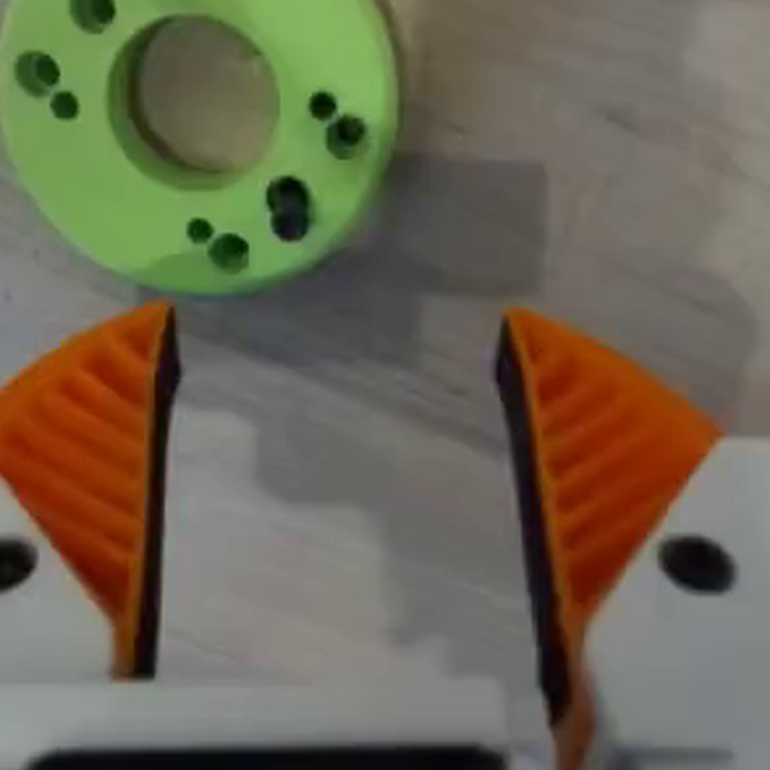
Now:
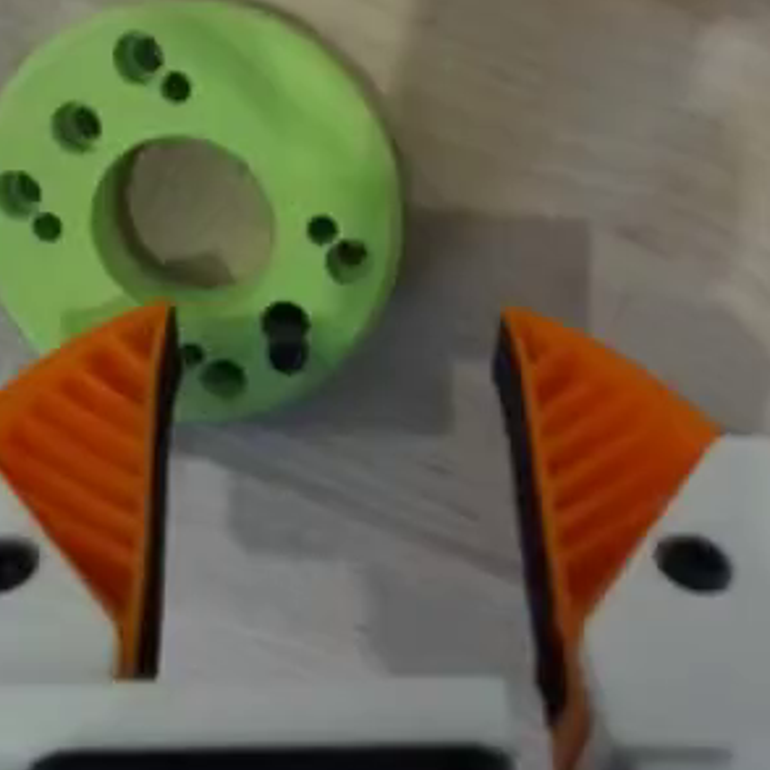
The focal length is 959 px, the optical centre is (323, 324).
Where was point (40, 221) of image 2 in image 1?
[58, 100]
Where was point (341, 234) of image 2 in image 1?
[340, 111]
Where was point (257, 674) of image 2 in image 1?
[263, 551]
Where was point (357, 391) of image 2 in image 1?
[356, 273]
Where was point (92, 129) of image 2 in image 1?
[107, 11]
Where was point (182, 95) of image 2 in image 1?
out of view
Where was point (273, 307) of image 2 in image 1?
[277, 181]
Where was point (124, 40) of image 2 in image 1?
out of view
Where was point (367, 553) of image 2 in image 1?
[366, 432]
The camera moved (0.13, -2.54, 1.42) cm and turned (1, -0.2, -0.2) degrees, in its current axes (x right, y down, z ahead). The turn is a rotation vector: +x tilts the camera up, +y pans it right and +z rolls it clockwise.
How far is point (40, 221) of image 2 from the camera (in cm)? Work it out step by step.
In image 1: (58, 100)
Lens distortion: small
Corrected for the turn = (58, 100) rotated by (-1, 0.2, 0.2) degrees = (63, 117)
Disparity in y = 117 - 221 = -104 px
Pixels from centre = 117 - 324 = -207 px
Depth = (focal length · move down - pixels from centre · move ahead) / disparity = (959 · (-2.54) - (-207) · 1.42) / (-104) = (-2435.86 - (-293.94)) / (-104) = -2141.92 / (-104) = 20.6 cm
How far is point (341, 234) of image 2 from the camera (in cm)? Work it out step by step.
In image 1: (340, 111)
Lens distortion: small
Corrected for the turn = (340, 111) rotated by (-1, 0.2, 0.2) degrees = (344, 129)
Disparity in y = 129 - 234 = -105 px
Pixels from centre = 129 - 324 = -195 px
Depth = (focal length · move down - pixels from centre · move ahead) / disparity = (959 · (-2.54) - (-195) · 1.42) / (-105) = (-2435.86 - (-276.9)) / (-105) = -2158.96 / (-105) = 20.6 cm
